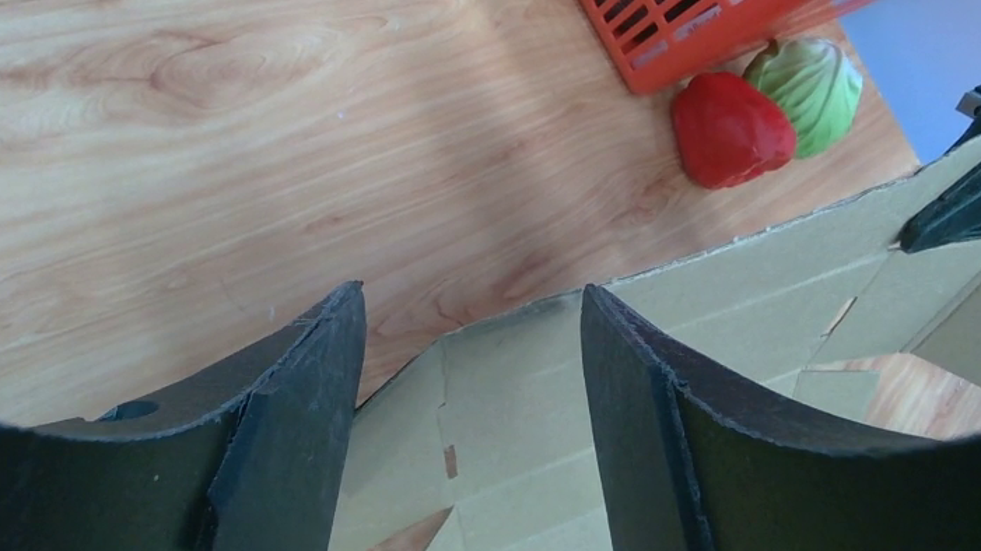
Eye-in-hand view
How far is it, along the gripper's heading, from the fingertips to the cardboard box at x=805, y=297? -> 3.9 centimetres from the fingertips.
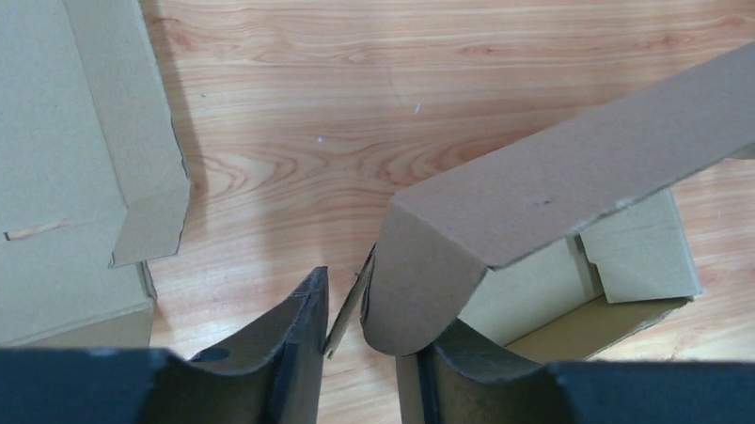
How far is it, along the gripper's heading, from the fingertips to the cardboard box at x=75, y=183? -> 7.1 centimetres from the fingertips.
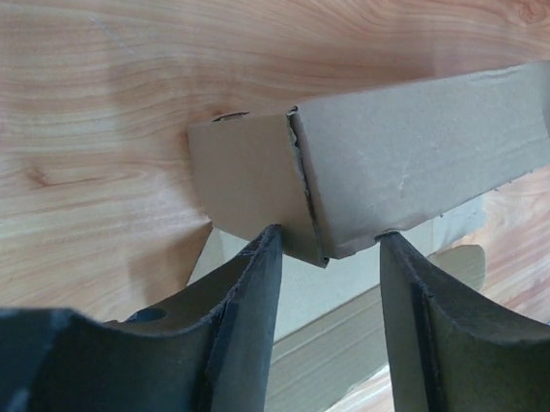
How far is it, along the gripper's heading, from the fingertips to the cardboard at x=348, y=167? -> 0.6 centimetres from the fingertips.
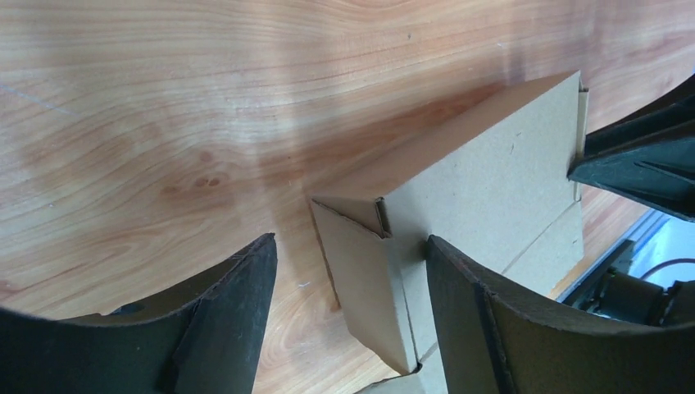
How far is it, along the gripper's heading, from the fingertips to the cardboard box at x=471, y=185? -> 2.8 centimetres from the fingertips.
